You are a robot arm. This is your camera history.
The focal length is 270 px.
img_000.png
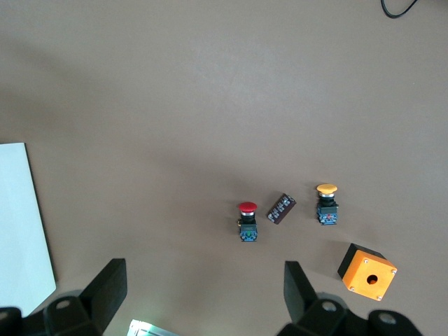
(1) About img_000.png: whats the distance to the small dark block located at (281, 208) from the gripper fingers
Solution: 41.3 centimeters.
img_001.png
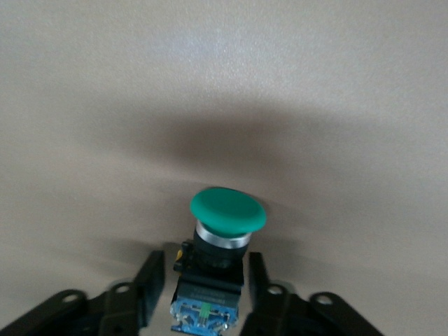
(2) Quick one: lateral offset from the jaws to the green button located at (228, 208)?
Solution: Right: 1.2 centimeters.
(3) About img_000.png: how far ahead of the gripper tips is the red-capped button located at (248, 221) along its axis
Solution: 38.9 centimeters.
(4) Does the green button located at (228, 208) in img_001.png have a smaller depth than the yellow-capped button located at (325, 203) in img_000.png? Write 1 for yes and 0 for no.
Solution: 1
